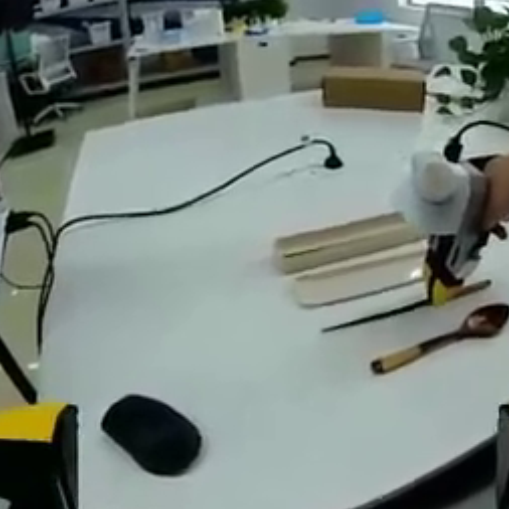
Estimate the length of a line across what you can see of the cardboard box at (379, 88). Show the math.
Real size ≈ 27.7 cm
Opposite edges: (322, 86), (423, 91)
Size in the image = √((423 − 322)² + (91 − 86)²) = 101 px
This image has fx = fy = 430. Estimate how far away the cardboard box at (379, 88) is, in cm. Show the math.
Depth = focal length × real size / size in the image = 430 × 27.7 / 101 = 117.9 cm
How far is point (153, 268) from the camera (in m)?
0.587
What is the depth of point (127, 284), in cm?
55.8
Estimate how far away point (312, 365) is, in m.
0.428
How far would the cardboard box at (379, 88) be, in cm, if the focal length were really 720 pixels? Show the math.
Depth = focal length × real size / size in the image = 720 × 27.7 / 101 = 197.5 cm
